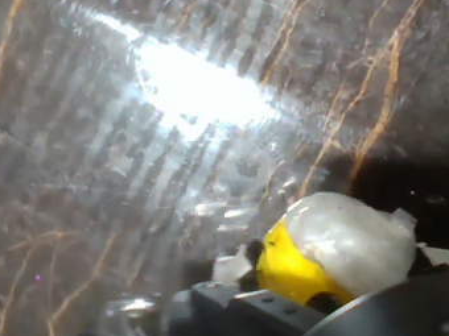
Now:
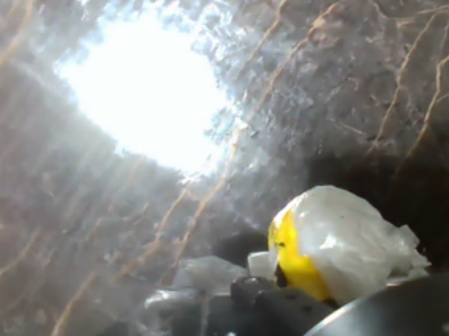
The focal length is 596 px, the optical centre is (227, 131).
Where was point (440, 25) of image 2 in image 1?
out of view
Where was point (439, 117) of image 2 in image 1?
out of view
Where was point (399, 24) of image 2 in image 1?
out of view
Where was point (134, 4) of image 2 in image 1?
out of view
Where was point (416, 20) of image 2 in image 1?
out of view
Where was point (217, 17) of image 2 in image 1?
out of view
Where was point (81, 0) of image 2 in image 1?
out of view
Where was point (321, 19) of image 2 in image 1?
out of view
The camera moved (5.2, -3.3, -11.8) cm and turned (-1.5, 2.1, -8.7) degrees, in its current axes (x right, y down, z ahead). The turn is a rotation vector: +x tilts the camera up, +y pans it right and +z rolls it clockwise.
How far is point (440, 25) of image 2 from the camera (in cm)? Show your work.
In image 1: out of view, so can't triangulate
Depth by eye ≈ 35.3 cm
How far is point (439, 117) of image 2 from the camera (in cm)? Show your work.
In image 1: out of view, so can't triangulate
Depth by eye ≈ 35.4 cm
